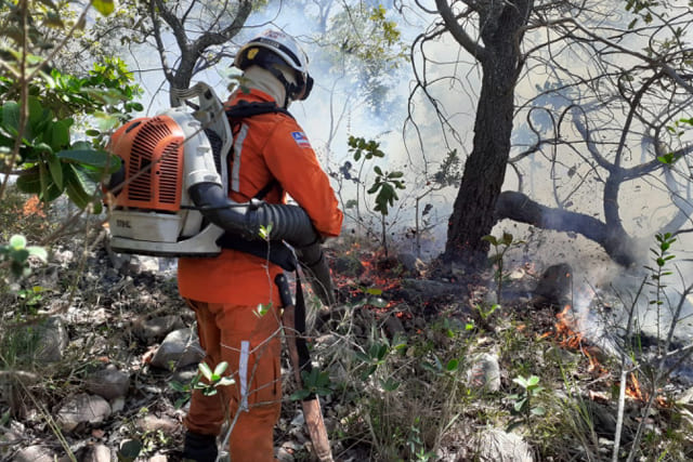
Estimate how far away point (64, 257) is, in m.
3.60
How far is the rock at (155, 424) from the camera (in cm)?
230.7
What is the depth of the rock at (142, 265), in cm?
396.5
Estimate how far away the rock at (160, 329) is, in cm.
298.0
